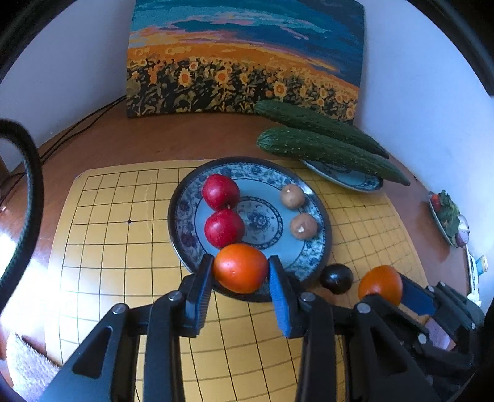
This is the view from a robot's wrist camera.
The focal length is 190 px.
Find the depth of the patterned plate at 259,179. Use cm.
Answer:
20.3 cm
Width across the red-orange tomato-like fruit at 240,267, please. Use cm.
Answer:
3.2 cm
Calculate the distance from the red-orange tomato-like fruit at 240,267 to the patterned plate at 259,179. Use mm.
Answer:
120 mm
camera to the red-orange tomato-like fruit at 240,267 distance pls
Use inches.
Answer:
4.1 in
